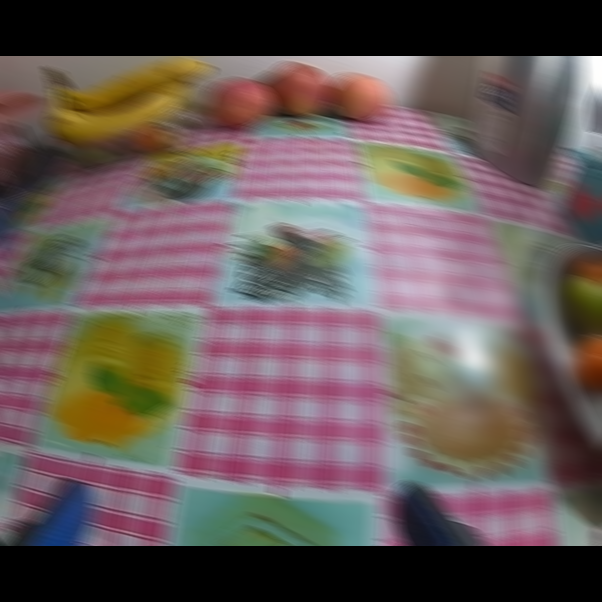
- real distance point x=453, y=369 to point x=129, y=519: 23.1 cm.
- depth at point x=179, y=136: 40.8 cm.
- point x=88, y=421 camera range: 20.9 cm.
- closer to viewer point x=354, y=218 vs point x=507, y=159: Point x=354, y=218.
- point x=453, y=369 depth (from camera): 23.2 cm.
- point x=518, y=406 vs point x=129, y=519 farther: Point x=518, y=406.
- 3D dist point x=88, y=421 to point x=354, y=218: 27.2 cm.
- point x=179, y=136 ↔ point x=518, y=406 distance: 44.7 cm.
